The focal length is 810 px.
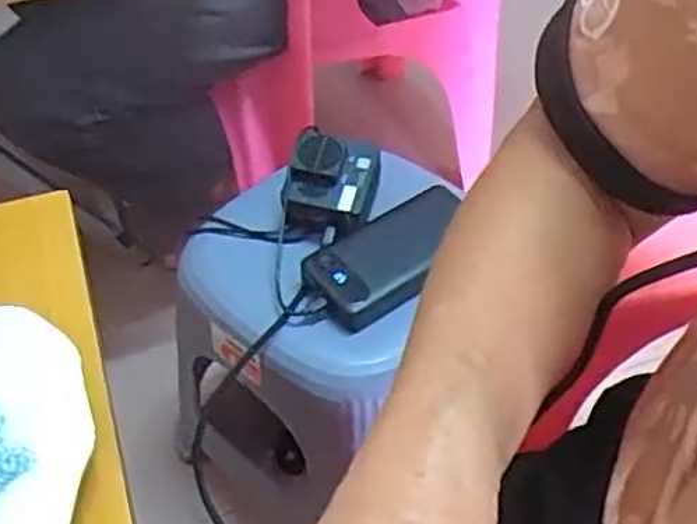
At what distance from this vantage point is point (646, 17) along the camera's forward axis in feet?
0.884

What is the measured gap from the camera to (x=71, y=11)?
0.700m

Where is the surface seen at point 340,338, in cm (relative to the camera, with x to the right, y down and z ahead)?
(-0.6, 6.0, 63.9)

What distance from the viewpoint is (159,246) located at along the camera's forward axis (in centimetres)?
110.1

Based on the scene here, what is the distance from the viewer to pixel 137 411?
3.353 feet

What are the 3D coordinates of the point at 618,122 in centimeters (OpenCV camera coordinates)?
(10.0, -5.2, 29.7)

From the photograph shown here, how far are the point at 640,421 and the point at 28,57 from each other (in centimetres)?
63.9

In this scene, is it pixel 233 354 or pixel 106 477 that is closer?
pixel 106 477

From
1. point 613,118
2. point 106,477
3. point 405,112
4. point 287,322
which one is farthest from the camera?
point 405,112

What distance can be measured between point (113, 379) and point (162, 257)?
18.5cm

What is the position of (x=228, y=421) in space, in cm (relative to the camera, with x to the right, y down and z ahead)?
(-12.5, 16.6, 85.6)

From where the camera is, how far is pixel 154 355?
1.033 meters

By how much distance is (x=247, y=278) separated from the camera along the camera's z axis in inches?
26.69

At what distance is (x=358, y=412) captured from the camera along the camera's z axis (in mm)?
623

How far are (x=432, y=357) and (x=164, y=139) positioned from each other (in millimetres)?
724

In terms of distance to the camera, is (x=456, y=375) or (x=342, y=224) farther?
(x=342, y=224)

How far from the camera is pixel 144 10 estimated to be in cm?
71.3

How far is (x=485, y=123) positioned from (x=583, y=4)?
0.871 metres

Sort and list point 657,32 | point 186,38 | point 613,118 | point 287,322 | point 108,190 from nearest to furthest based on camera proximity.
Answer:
point 657,32, point 613,118, point 287,322, point 186,38, point 108,190

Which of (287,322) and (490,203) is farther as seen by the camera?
(287,322)

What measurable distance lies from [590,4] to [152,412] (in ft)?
2.793

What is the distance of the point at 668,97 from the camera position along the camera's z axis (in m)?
0.275

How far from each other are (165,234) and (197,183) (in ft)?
0.336
